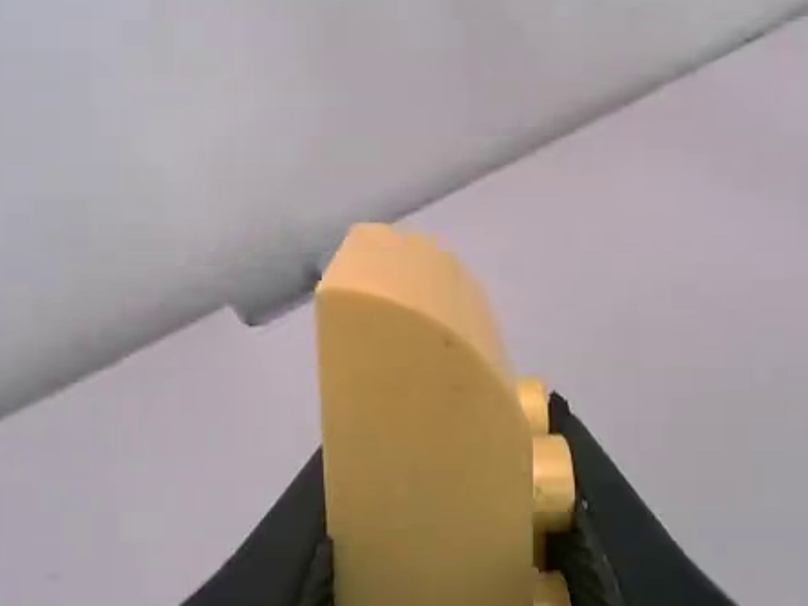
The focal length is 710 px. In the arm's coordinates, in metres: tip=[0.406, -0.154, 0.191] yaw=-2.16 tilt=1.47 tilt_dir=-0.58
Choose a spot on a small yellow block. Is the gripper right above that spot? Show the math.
Small yellow block: at (411, 431)
Where the gripper would land: (456, 456)
Error right in the image ≈ -0.002 m
Error up in the image ≈ -0.018 m (measured in the arm's xy plane; from this camera angle, the point appears above the landing spot)
Image right, in the arm's axes = (cos(yaw), sin(yaw)) = (cos(-2.16), sin(-2.16)) = (-0.556, -0.831)
Image up, in the arm's axes = (-sin(yaw), cos(yaw)) = (0.831, -0.556)
Move = error right × image right + error up × image up = -0.002 × (-0.556, -0.831) + (-0.018) × (0.831, -0.556) = (-0.014, 0.012) m
Target = tip + move = (0.406, -0.154) + (-0.014, 0.012) = (0.392, -0.142) m
Length of the move = √((-0.014)² + 0.012²) = 0.018 m
Lined up (within 0.02 m)? 0.018 < 0.02, so yes
